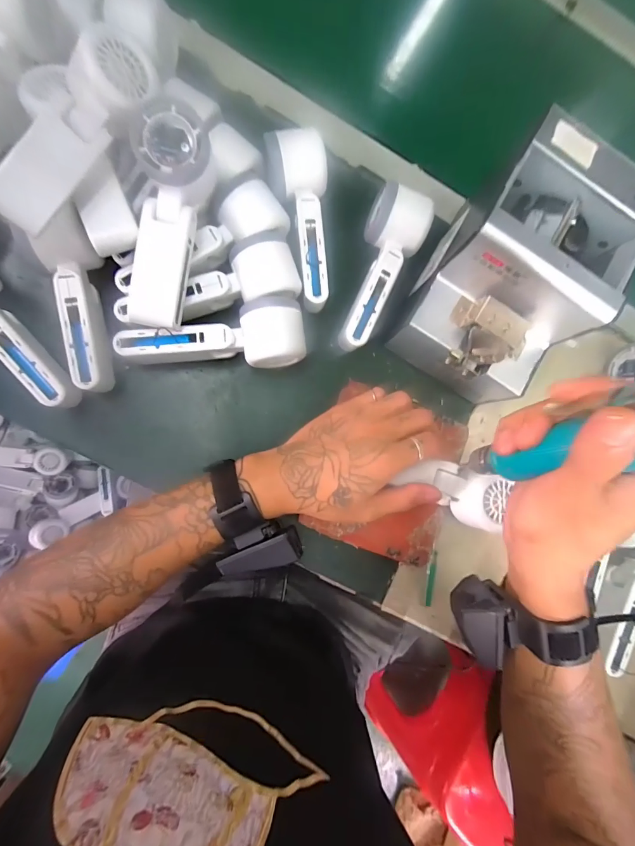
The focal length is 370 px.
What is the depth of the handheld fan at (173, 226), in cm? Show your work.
Opposite edges: (175, 97), (169, 330)
Physical span ≈ 19.8 cm
Span in the image = √((175 − 169)² + (330 − 97)²) = 233 px
Depth = focal length × physical span ÷ span in the image = 370 × 19.8 ÷ 233 = 31.4 cm
